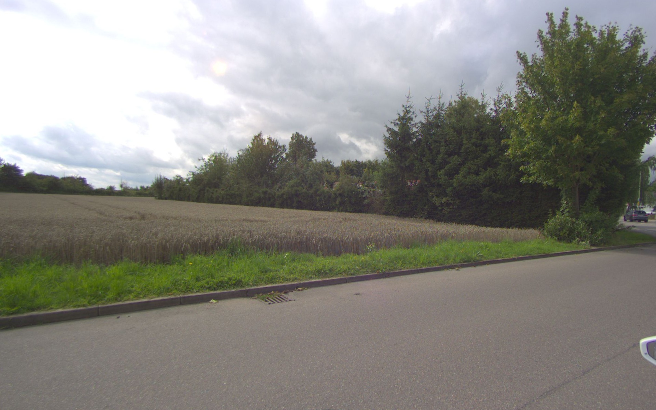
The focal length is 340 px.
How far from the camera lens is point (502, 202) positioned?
66.1 ft

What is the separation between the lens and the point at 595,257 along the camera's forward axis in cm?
1009

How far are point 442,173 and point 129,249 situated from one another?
1967 cm

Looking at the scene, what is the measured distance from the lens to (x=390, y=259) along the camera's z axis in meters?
7.84

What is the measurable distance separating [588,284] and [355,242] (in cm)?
513

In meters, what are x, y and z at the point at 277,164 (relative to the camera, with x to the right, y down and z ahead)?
(-6.80, -5.27, 43.05)

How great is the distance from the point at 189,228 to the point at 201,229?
63 cm

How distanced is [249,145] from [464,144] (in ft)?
113

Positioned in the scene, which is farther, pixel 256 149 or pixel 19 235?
pixel 256 149

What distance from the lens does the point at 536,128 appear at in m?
14.1

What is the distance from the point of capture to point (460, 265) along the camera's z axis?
835 cm

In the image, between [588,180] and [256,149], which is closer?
[588,180]

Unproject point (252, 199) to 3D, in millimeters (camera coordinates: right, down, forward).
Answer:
(-9840, -967, 42541)

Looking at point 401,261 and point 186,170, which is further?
point 186,170

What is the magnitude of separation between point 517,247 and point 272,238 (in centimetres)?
774

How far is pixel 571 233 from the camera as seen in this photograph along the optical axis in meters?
13.9

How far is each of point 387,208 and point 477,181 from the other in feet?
25.0

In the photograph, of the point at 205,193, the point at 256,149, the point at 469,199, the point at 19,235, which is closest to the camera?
the point at 19,235

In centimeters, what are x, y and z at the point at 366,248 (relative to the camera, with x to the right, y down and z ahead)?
(90, 98, 836)

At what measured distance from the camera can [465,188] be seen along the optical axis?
2105cm

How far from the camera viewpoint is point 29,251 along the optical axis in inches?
214

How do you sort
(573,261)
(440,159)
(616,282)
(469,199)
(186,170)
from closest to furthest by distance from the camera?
(616,282)
(573,261)
(469,199)
(440,159)
(186,170)

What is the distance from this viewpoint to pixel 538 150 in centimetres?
1451
